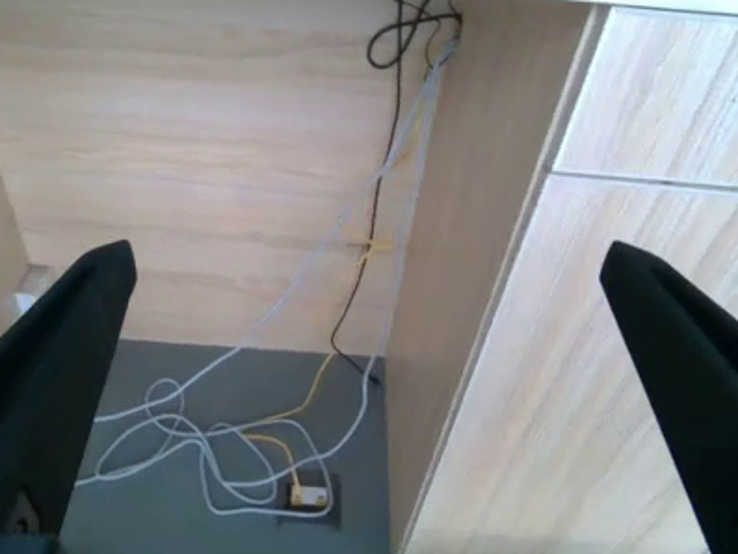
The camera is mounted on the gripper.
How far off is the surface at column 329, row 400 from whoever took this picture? Roughly 132.6 cm.
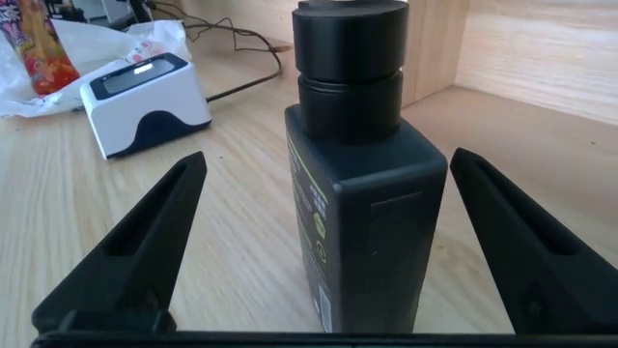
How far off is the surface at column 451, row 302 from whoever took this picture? Roughly 15.8 cm.
